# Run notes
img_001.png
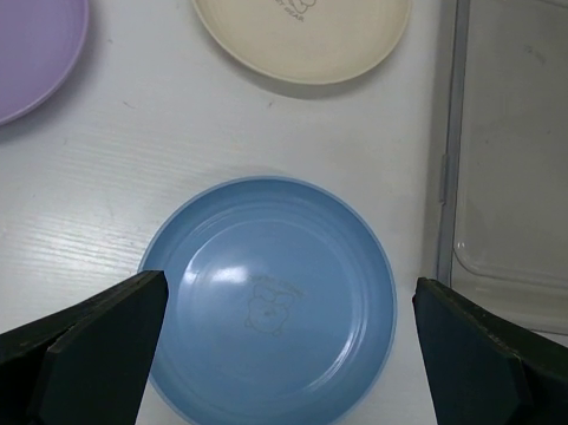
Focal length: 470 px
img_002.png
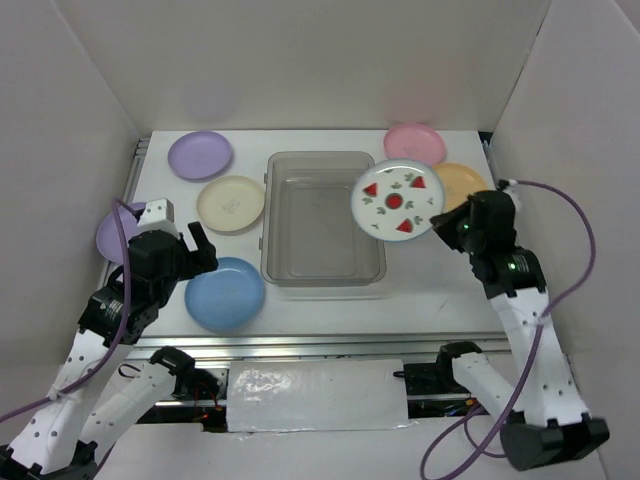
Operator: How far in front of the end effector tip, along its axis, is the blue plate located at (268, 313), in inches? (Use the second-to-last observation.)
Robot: 4.0 inches in the pointing direction.
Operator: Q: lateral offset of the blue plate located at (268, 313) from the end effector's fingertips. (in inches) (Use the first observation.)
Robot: Maybe 0.9 inches left.
